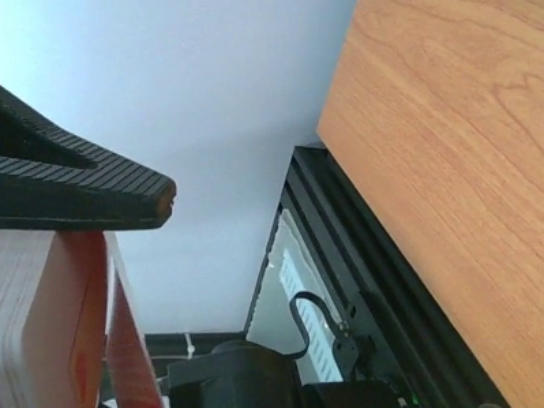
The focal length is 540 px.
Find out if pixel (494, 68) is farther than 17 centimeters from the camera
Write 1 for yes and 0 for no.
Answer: 1
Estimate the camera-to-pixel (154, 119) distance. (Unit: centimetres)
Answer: about 52.2 centimeters
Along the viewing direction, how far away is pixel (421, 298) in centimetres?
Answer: about 34.7 centimeters
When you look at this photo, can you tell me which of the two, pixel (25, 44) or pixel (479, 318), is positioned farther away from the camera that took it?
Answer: pixel (25, 44)
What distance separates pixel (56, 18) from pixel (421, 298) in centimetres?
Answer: about 36.8 centimeters
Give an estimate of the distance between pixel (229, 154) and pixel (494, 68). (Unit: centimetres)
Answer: about 31.6 centimeters
